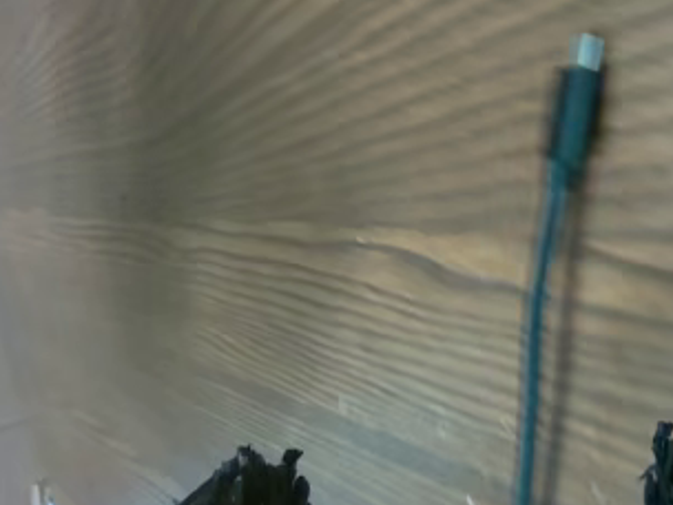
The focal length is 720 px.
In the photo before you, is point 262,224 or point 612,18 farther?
point 262,224

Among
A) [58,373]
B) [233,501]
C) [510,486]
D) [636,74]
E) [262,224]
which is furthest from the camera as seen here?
[58,373]

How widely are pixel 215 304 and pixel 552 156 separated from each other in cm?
22.4

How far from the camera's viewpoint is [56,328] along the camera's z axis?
631 mm

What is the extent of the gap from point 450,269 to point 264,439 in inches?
6.62

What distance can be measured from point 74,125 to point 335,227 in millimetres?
276

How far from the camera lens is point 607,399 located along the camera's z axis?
0.164 meters

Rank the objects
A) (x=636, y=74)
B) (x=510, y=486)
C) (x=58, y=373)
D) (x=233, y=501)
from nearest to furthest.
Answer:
(x=233, y=501) → (x=636, y=74) → (x=510, y=486) → (x=58, y=373)

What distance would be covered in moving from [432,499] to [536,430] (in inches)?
2.49

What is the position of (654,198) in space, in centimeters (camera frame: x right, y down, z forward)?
(6.6, -1.1, 14.1)

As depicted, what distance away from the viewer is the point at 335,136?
0.234 metres

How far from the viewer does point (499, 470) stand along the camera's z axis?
20.4 centimetres

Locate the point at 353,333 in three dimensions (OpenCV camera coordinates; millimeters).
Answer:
(7, 28, 253)

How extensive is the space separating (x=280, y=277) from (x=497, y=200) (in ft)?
0.415

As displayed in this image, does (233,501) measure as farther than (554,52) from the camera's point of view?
No

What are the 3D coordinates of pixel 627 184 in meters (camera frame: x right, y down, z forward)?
(0.062, -0.014, 0.146)

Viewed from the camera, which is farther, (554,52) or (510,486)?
(510,486)

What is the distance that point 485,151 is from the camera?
7.07 inches

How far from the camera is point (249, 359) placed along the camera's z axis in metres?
0.330

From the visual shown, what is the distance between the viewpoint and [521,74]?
16.4 cm

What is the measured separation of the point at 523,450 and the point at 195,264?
20.8 centimetres

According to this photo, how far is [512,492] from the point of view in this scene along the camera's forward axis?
7.91 inches

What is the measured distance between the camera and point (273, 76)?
25.9 centimetres
